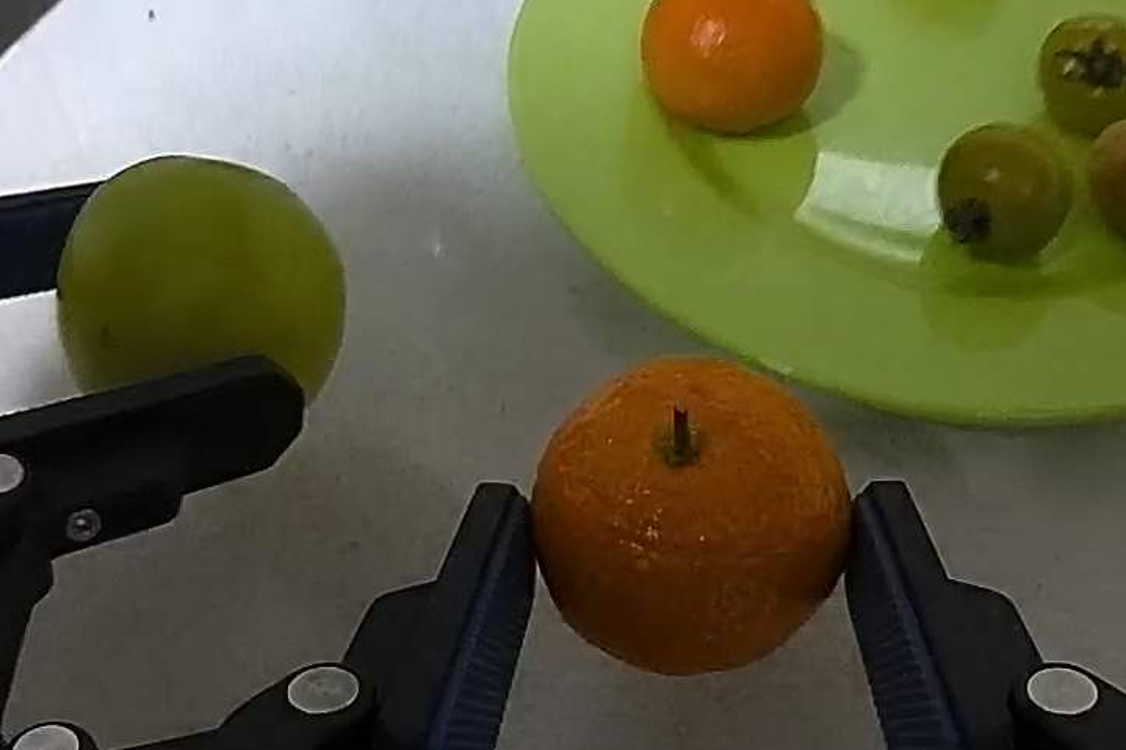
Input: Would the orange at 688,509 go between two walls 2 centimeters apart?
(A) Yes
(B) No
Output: (B) No
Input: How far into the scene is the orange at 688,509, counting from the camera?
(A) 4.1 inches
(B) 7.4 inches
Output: (A) 4.1 inches
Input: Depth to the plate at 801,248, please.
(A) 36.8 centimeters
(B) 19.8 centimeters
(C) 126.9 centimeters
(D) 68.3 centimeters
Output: (B) 19.8 centimeters
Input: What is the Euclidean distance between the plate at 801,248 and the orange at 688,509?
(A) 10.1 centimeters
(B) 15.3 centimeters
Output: (A) 10.1 centimeters
